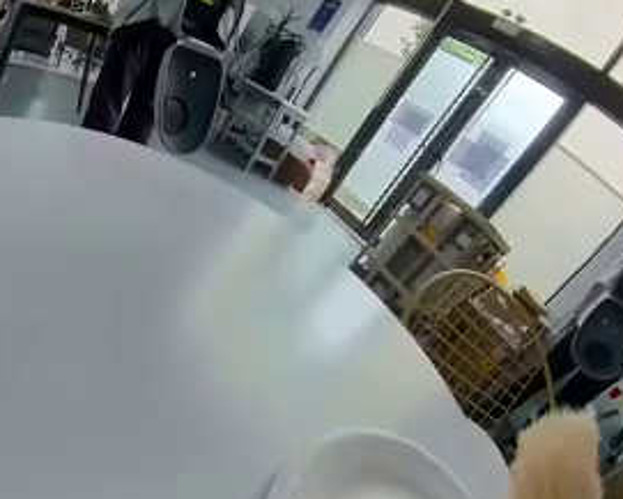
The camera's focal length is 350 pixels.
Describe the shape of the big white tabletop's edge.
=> The tabletop has a smoothly curved, rounded edge.
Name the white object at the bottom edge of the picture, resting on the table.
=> It looks like a white plate or shallow bowl with a ridged rim.
Checking: how far is the spot seen at (552, 495) from the plate seen at (401, 490)?
=> 7.2 centimetres
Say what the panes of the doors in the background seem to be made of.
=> Clear glass
From this vantage point, how far off is the spot seen at (552, 495)?
=> 11.5 centimetres
